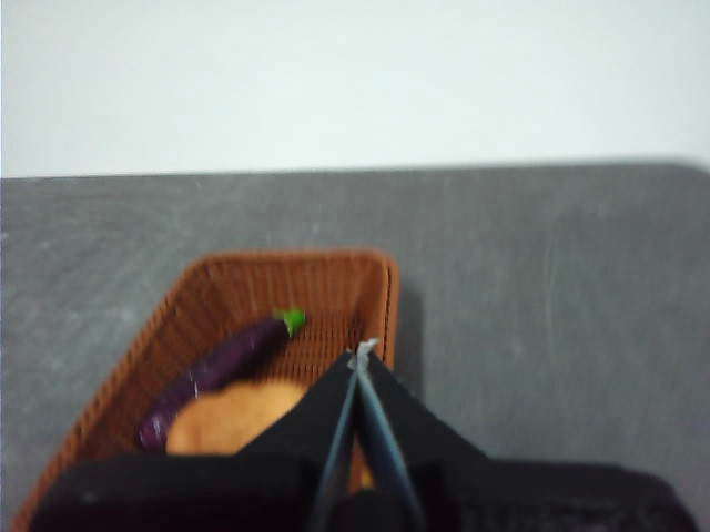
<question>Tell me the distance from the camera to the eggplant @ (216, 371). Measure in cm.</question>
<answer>35.7</answer>
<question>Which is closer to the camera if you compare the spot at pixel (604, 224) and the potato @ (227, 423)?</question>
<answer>potato @ (227, 423)</answer>
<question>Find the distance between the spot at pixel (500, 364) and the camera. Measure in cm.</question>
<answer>41.8</answer>
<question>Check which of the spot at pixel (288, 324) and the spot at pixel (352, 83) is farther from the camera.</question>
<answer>spot at pixel (352, 83)</answer>
